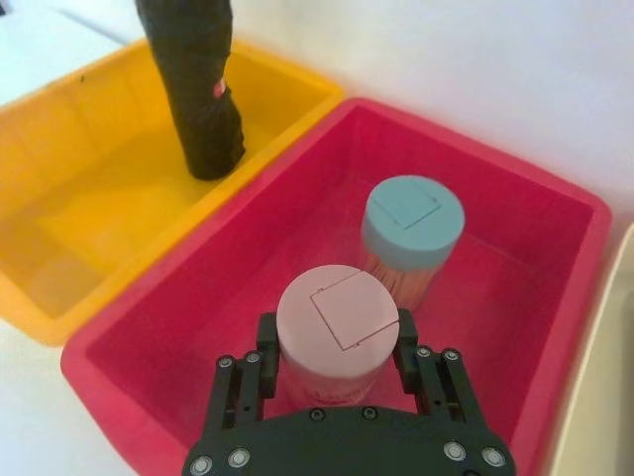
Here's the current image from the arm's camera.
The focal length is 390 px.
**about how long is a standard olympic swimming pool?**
50 meters

**Which is nearer to us in this shot, pixel (509, 266) or pixel (95, 354)? Answer in a sentence.**
It's pixel (95, 354).

**Pixel (580, 360) vs pixel (309, 90): is the first one farther from the camera? True or false?**
False

**How far away from the viewer does the pink-lidded canister @ (337, 321) sit? Tell me briefly.**
About 0.157 meters from the camera.

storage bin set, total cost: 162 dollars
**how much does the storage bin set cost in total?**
162 dollars

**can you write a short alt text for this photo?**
a robot gripper reaches for a small container in a bin, with another container behind it.

**the depth at the blue-lidded canister @ (413, 221)? Tell me briefly.**
Looks like 0.192 meters.

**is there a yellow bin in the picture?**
yes, there's a yellow bin on the left.

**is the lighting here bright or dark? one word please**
bright

